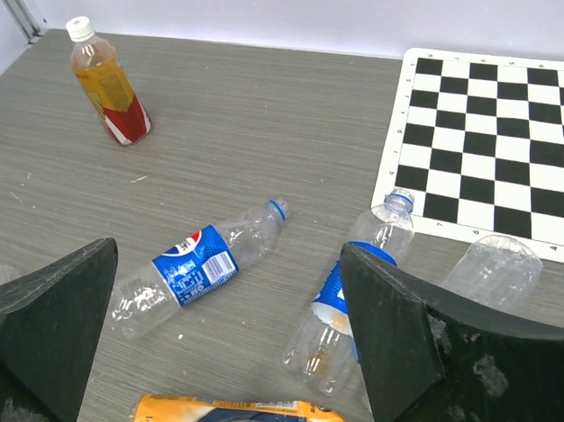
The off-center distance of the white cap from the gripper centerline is 18.4 cm to the left.
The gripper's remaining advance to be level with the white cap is 38.5 cm.
